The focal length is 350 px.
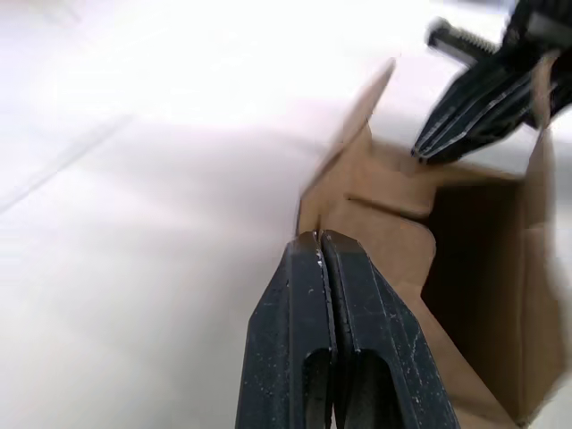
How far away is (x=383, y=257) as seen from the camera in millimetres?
112

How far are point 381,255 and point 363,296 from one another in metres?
0.051

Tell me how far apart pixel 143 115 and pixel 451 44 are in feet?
0.778

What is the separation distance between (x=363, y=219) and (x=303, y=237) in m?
0.040

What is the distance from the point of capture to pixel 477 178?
14.8 centimetres

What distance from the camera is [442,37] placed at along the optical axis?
6.96 inches

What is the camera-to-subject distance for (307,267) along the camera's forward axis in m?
0.072

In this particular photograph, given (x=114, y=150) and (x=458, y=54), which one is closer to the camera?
(x=458, y=54)

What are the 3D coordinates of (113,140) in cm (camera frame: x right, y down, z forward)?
(-13.4, -5.6, 27.2)

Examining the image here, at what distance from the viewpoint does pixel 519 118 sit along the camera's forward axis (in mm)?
147

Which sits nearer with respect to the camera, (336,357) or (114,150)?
(336,357)

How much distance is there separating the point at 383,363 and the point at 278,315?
0.020m

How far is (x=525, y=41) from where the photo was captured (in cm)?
14.9

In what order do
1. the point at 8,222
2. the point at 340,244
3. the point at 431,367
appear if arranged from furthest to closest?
1. the point at 8,222
2. the point at 340,244
3. the point at 431,367

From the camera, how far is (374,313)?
6.2cm

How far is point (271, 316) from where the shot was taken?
2.55 inches

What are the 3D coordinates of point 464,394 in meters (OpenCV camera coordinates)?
(0.042, 0.043, 0.082)

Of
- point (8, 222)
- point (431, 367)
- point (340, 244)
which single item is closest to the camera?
point (431, 367)

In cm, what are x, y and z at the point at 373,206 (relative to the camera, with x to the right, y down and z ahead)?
(3.1, -0.2, 12.6)

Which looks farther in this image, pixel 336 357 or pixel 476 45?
pixel 476 45

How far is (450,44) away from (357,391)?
17.8cm

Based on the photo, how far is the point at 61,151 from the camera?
260 millimetres

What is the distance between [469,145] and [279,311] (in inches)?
4.76
